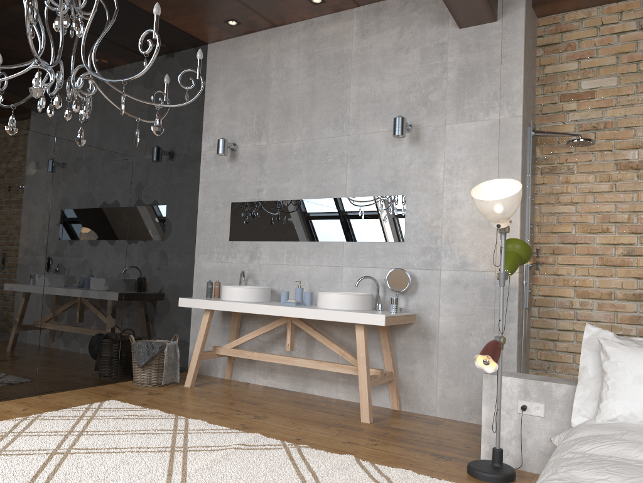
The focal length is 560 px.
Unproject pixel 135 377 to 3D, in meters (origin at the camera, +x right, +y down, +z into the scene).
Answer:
(-1.59, 1.16, 4.77)

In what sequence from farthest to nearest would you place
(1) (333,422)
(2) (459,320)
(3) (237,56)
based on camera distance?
(3) (237,56) > (2) (459,320) > (1) (333,422)

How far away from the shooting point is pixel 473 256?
4.14 metres

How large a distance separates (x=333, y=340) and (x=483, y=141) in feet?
6.59

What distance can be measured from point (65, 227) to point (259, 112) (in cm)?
204

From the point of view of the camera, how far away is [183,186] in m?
5.51

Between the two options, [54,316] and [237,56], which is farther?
[237,56]

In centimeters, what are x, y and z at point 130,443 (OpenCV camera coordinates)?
(-108, 115, 317)

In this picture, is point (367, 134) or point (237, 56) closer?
point (367, 134)

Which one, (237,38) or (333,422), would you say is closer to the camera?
(333,422)

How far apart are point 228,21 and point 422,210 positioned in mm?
2618

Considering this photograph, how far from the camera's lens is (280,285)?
5049 mm

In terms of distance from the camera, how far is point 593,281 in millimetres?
3127

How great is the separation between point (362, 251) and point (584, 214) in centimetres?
188

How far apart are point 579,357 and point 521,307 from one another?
41cm

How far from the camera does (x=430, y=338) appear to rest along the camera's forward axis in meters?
4.26

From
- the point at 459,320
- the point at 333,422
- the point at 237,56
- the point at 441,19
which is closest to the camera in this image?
the point at 333,422

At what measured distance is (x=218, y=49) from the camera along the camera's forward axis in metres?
5.70

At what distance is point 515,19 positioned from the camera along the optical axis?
3.48 meters

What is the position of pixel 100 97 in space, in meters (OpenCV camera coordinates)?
(-1.87, -1.22, 4.71)

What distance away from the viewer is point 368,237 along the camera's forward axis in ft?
15.1

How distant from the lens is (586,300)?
10.3 feet

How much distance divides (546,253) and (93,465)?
2.72 metres
